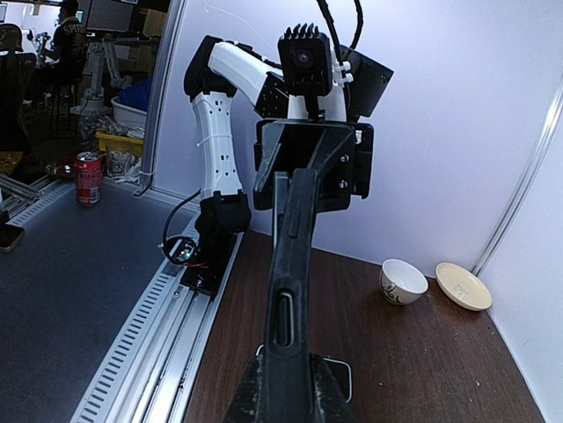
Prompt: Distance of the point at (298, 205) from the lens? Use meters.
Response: 0.120 meters

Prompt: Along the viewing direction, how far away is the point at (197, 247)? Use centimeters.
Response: 56.9 centimeters

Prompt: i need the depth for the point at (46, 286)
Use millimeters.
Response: 372 millimeters

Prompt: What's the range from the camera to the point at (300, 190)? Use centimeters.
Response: 13.0 centimeters

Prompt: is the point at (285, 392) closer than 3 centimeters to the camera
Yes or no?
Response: No

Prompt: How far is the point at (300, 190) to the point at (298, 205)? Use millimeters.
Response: 12 millimeters

